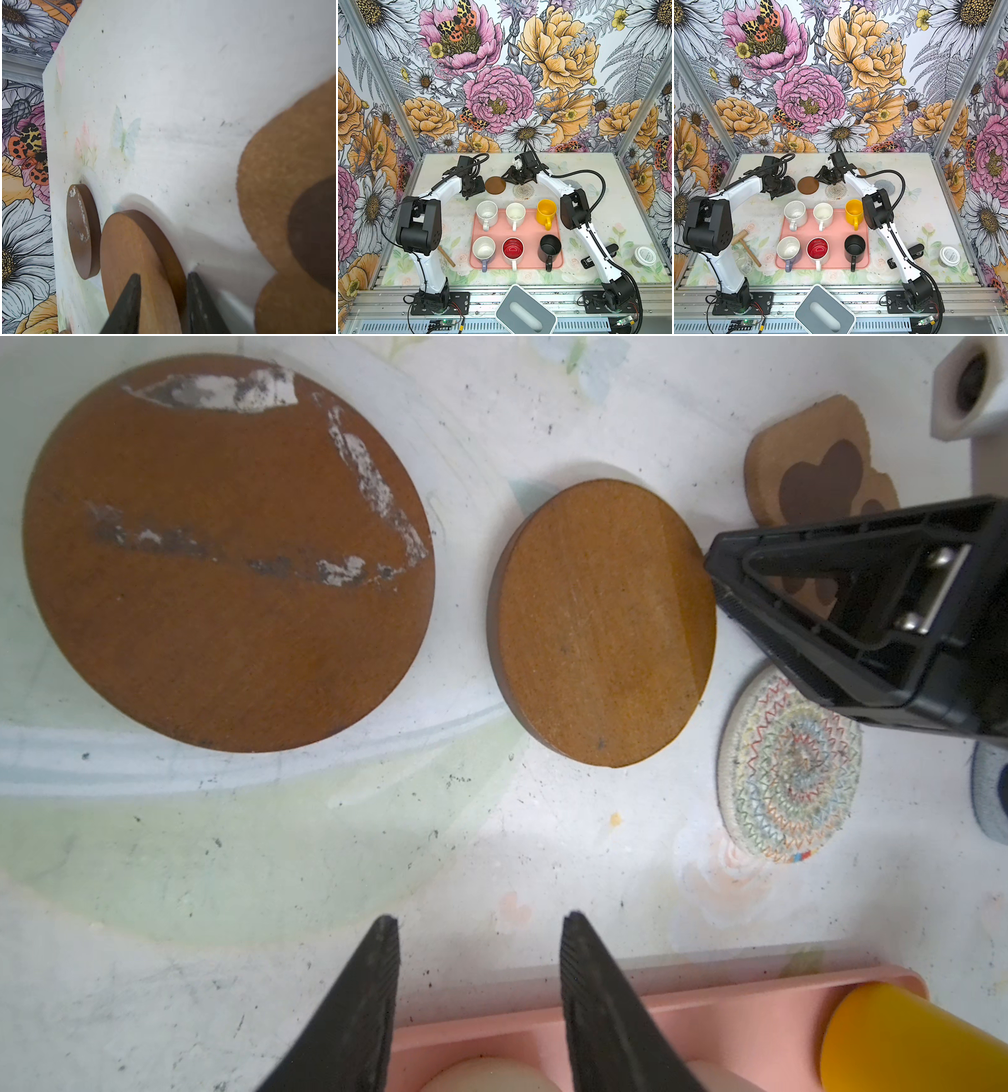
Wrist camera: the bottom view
1. Camera-to-point 141,525 range?
Around 11.0 centimeters
2. Which has the lower depth value, point 94,591 or the paw-shaped coaster at 822,480?
Point 94,591
3. Give the 3D distance separating the paw-shaped coaster at 822,480 and point 978,510.
Around 10.3 centimeters
4. Work out how far point 299,962 is from the camera's viewpoint.
Around 14.9 centimeters
5. For this image, determine the depth of point 78,845.
Around 12.0 centimeters
6. Depth reading at point 673,920?
Around 21.9 centimeters
7. Of point 844,896 and point 978,510, which is a longer way from the camera?
Point 844,896
